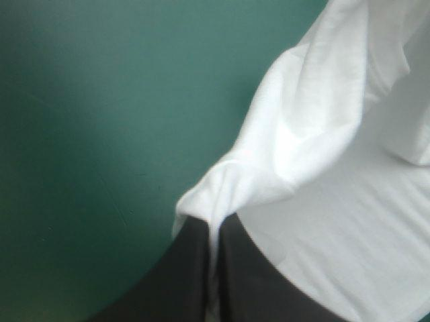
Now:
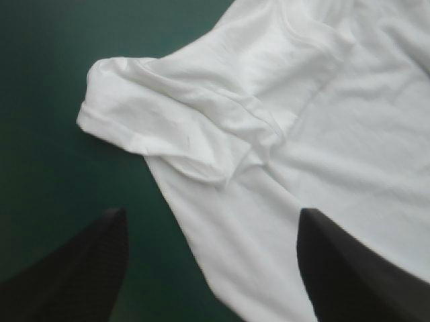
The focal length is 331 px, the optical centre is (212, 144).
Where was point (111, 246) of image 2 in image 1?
on the gripper
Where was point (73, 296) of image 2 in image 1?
on the gripper
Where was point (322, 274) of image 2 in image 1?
on the gripper
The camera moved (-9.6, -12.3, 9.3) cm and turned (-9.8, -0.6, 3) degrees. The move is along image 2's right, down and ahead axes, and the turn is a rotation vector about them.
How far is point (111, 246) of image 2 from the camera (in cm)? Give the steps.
Same point in image 1: it moves with the camera, so can't triangulate
Estimated depth ≈ 10.1 cm
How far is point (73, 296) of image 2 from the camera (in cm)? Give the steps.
Same point in image 1: it moves with the camera, so can't triangulate
Estimated depth ≈ 7.7 cm
